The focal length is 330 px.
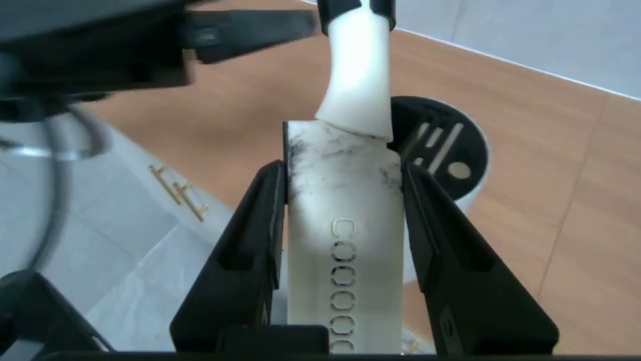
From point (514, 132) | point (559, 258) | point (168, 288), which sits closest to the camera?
point (559, 258)

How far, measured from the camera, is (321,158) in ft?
0.459

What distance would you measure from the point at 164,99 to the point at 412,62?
572 millimetres

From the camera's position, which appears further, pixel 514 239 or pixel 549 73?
pixel 549 73

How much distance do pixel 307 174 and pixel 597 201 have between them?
0.564m

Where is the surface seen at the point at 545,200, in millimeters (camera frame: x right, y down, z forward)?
(352, 31, 508)

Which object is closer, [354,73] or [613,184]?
[354,73]

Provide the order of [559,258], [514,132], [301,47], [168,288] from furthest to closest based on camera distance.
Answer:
[168,288] > [301,47] > [514,132] > [559,258]

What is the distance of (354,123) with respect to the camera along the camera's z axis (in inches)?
5.44

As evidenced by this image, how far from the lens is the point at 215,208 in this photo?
596 millimetres

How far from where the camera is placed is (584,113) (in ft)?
1.998

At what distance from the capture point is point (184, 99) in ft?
2.434

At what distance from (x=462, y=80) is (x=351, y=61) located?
649 millimetres

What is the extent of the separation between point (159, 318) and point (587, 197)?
1.369 m

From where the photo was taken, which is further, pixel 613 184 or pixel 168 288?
pixel 168 288

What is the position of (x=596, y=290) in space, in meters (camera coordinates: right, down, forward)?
(0.359, 0.143, 0.423)

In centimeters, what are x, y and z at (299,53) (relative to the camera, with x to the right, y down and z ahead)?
(-5.0, -31.4, 81.1)

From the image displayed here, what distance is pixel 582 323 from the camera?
1.316 ft

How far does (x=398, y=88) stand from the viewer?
68.4 centimetres

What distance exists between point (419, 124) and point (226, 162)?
38.3cm

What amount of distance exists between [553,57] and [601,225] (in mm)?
333

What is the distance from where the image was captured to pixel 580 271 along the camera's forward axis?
1.440ft

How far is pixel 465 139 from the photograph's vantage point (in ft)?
1.090
